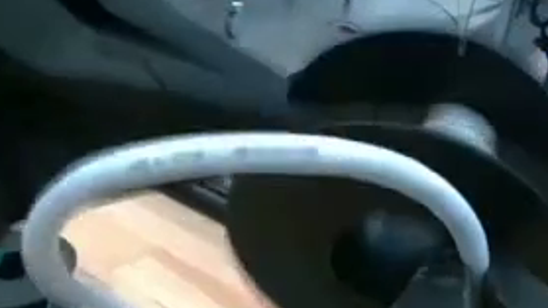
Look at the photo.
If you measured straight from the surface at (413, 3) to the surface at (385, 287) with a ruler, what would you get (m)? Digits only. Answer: 4.153
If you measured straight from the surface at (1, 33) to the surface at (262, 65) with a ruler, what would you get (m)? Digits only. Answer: 0.050
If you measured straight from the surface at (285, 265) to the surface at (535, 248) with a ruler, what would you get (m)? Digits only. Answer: 0.052
